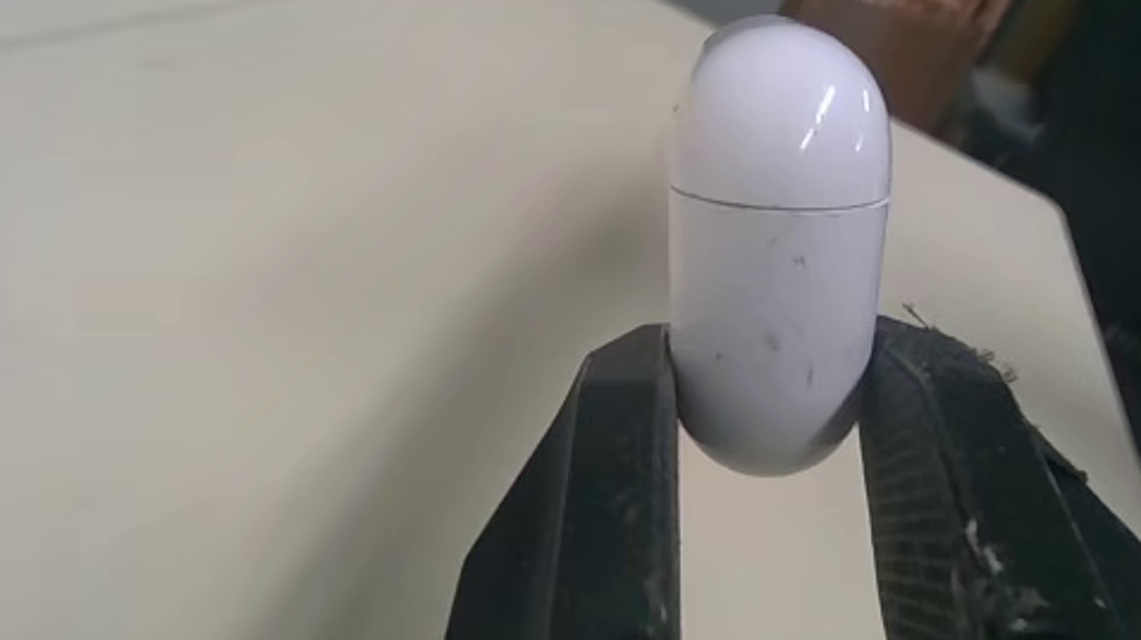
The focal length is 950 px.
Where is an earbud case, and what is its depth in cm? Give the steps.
Location: (776, 237)
Edge pixels: (780, 17), (780, 474)
Size in pixels = 474 − 17 = 457 px
True size ≈ 4.2 cm
Distance from the camera = focal length × true size / size in pixels = 950 × 4.2 / 457 = 8.7 cm
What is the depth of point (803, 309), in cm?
8.2
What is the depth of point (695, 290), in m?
0.084
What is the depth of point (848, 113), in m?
0.081
